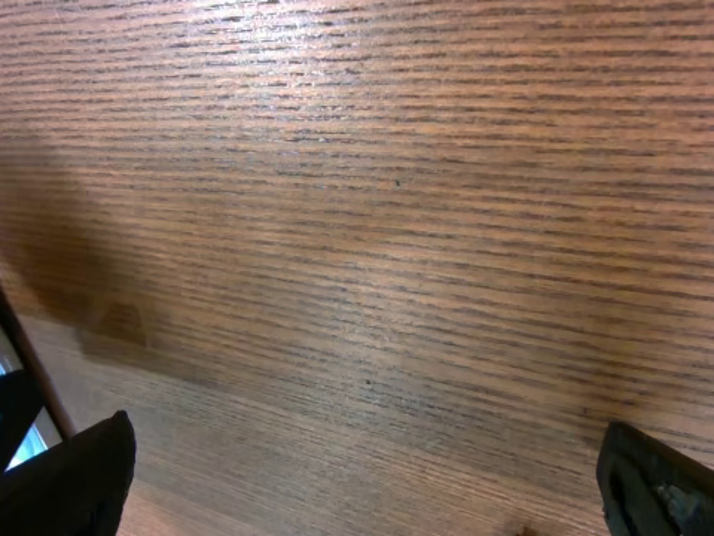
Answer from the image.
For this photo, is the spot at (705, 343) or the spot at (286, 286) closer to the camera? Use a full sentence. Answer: Looking at the spot at (705, 343) and the spot at (286, 286), what sits nearer the lens is the spot at (705, 343).
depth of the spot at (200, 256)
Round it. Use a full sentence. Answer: The spot at (200, 256) has a depth from the camera of 13 centimeters.
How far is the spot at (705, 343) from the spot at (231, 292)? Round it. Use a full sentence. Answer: The distance of the spot at (705, 343) from the spot at (231, 292) is about 10 centimeters.
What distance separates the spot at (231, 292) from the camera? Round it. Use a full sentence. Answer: From where the picture was taken, the spot at (231, 292) is about 13 centimeters away.
